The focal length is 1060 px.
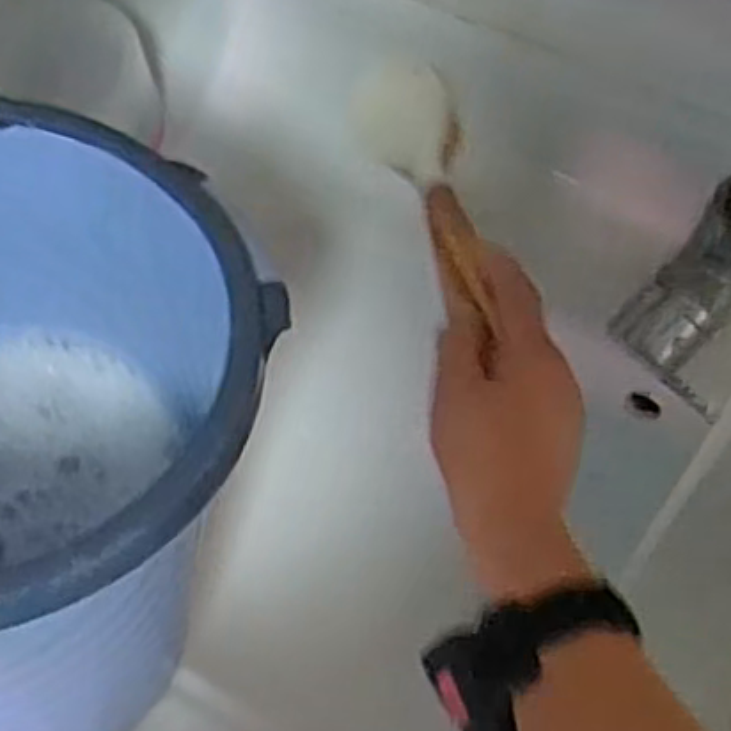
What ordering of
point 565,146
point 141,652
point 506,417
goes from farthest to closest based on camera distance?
point 565,146
point 141,652
point 506,417

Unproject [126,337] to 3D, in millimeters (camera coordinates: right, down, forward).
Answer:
(-114, -12, 514)

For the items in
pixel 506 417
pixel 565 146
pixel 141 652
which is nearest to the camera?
pixel 506 417

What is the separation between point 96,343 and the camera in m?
0.519

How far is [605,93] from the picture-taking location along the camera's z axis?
0.600 metres

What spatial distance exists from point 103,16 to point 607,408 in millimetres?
369

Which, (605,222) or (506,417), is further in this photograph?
(605,222)

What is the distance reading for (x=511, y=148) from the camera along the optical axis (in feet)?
2.085

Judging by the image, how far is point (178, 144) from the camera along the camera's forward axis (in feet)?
2.248

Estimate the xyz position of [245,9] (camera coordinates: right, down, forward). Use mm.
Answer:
(-70, -207, 658)

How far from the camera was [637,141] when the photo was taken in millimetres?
603

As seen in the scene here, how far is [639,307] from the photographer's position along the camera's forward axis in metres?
0.575

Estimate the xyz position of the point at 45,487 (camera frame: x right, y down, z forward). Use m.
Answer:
(-0.150, 0.058, 0.495)

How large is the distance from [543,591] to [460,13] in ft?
1.121

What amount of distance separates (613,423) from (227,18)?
33.7 centimetres

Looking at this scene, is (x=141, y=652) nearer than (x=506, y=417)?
No

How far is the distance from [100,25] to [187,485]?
14.21 inches

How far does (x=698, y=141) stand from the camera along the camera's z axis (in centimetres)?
58.5

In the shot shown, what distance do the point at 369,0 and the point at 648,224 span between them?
20.3 cm

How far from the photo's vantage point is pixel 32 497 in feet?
1.618

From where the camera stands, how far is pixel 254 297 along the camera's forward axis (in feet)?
1.319

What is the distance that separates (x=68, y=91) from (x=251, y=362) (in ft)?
1.043
